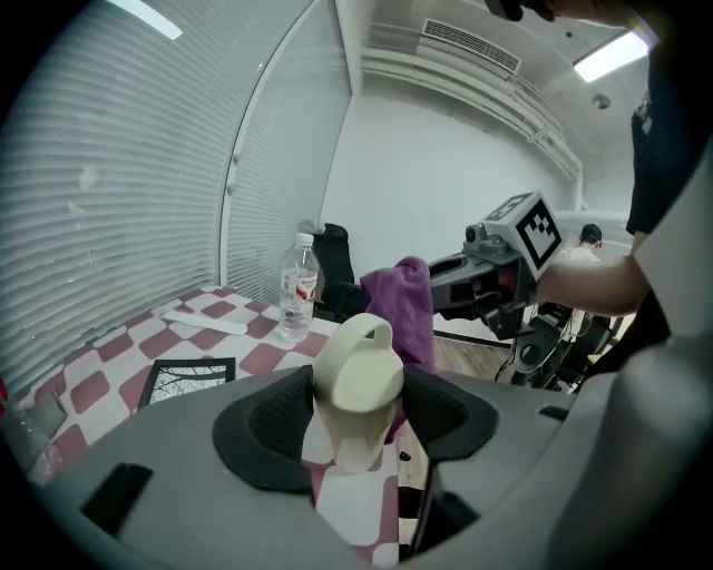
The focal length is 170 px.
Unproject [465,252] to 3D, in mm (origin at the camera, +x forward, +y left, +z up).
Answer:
(197, -140, 41)

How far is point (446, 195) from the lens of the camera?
1.47 m

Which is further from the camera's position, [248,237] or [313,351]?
[248,237]

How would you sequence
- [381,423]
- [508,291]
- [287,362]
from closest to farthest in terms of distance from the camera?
[381,423]
[508,291]
[287,362]

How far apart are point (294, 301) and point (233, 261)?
48.3 cm

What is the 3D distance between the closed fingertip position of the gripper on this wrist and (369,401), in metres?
0.03

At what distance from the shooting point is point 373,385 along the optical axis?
0.267 ft

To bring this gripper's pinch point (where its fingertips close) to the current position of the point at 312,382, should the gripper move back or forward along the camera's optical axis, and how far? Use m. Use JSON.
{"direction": "back", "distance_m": 0.026}

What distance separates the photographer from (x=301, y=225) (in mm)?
1166

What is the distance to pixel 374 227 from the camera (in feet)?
5.19

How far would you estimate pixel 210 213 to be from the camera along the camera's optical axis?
419 millimetres

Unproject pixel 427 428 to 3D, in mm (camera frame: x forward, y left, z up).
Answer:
(63, -33, -70)

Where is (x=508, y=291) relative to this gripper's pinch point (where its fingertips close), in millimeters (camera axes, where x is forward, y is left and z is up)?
(25, -142, 46)

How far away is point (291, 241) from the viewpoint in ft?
3.52

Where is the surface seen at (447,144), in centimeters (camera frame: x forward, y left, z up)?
(132.4, -92.6, 145.2)

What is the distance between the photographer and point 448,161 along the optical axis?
1370mm

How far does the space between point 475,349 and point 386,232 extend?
186.1 centimetres

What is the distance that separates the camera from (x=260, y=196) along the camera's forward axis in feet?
2.08

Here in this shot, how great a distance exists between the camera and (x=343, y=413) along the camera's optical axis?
2.92 inches

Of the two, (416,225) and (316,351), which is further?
(416,225)

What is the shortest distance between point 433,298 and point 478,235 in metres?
0.10

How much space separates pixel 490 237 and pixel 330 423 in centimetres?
22.0

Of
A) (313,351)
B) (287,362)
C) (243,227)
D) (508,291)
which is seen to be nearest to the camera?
(508,291)

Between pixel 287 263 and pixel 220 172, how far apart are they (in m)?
0.46

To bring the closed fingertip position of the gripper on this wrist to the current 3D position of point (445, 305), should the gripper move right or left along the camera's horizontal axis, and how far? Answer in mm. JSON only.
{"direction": "right", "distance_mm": 80}

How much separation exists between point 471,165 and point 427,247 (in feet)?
3.48

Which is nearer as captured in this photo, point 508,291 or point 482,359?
point 508,291
